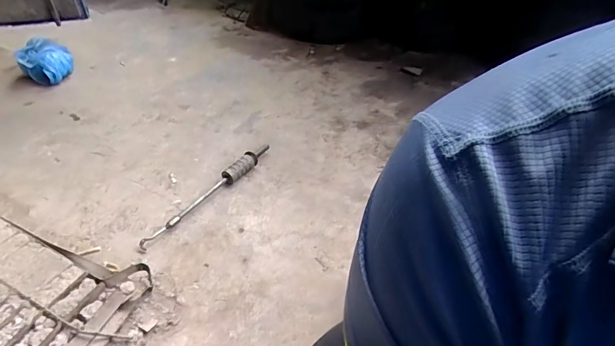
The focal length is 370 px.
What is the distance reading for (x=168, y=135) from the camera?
1320 millimetres

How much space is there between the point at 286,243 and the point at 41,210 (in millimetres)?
699

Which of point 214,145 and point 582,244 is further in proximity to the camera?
point 214,145

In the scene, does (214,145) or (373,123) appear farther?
(373,123)

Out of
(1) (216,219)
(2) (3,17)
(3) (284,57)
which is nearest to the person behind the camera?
(1) (216,219)

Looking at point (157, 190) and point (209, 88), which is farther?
point (209, 88)

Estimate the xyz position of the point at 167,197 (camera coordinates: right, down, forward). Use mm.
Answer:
(-409, 73, 1083)

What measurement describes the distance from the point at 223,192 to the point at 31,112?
0.966 metres

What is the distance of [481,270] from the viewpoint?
0.153m

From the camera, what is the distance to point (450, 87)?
185.8cm

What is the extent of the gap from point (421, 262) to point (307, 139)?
117.9 cm

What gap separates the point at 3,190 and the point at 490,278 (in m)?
1.357

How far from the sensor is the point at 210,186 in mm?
1129

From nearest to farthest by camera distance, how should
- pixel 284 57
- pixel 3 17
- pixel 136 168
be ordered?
pixel 136 168, pixel 3 17, pixel 284 57

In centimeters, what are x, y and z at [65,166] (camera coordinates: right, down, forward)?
(-78.4, -2.2, 119.8)

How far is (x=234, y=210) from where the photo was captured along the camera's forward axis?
3.463ft

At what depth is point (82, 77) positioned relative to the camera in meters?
1.720

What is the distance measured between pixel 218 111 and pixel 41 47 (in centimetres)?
87.8

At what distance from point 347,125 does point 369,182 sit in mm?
326

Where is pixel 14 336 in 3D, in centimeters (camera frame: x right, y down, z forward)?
(-55.3, 30.9, 69.8)

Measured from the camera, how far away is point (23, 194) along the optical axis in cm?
108.8

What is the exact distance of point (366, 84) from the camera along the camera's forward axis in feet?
5.672

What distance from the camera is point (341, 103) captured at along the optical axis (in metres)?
1.558
